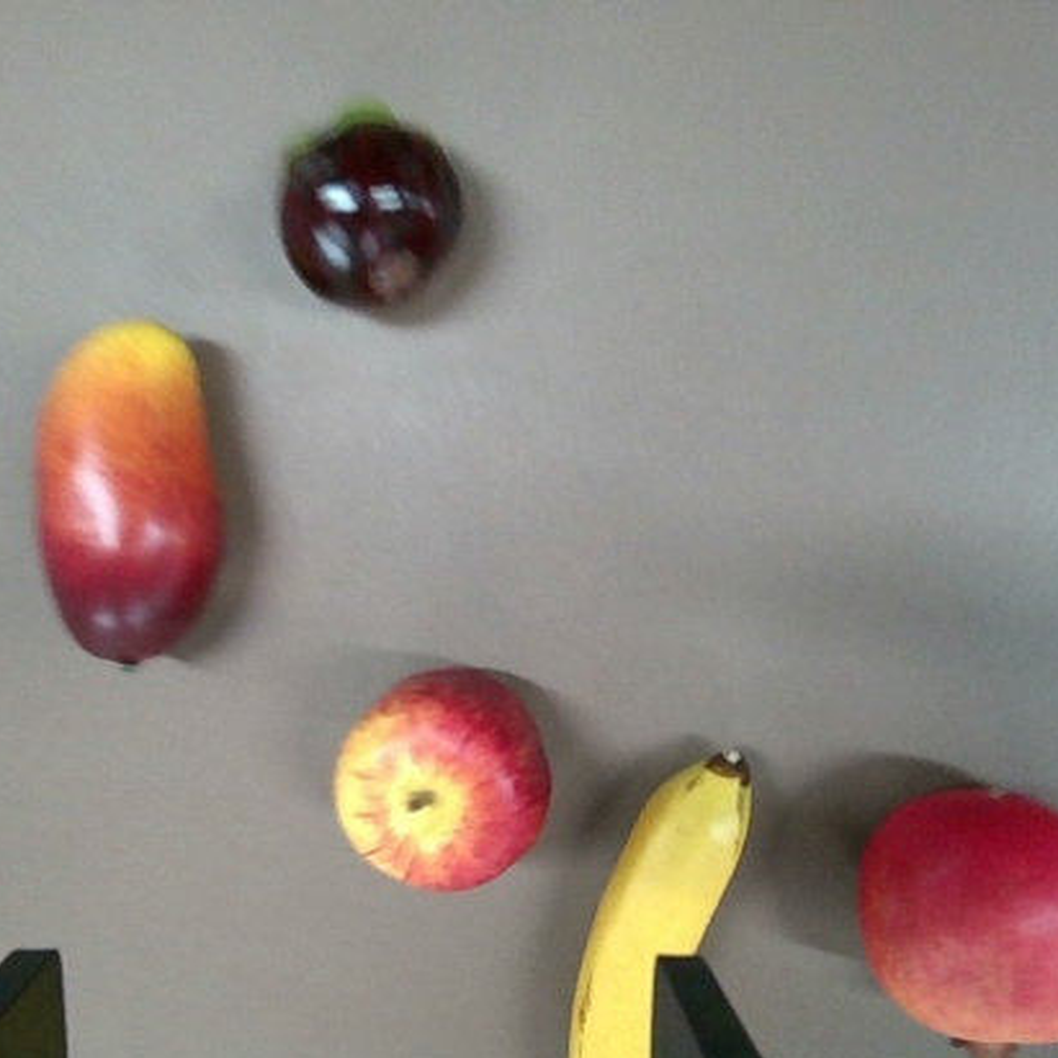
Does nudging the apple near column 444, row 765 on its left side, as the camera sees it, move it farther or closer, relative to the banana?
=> closer
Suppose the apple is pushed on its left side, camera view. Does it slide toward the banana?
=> yes
